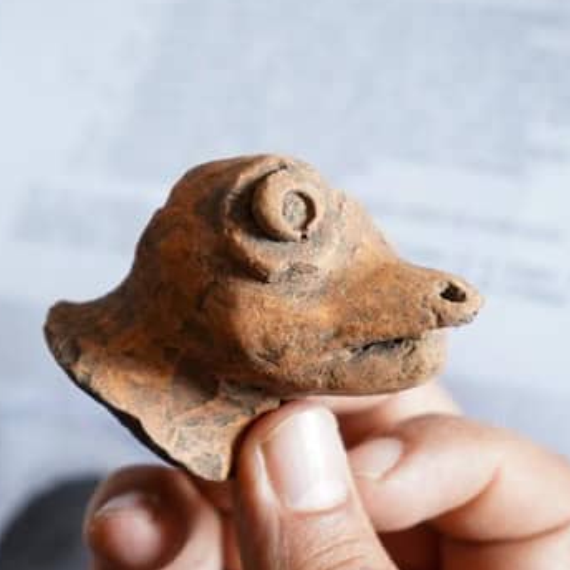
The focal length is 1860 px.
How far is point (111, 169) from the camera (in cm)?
36.0
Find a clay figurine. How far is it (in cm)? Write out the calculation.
Location: (252, 312)
Edges: (57, 358), (461, 279)
Size in pixels = sqrt((461 - 57)^2 + (358 - 279)^2) = 412 px
Physical size ≈ 5.7 cm
Distance = focal length * physical size / size in pixels = 1860 * 5.7 / 412 = 25.7 cm
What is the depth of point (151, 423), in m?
0.266
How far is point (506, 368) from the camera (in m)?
0.331
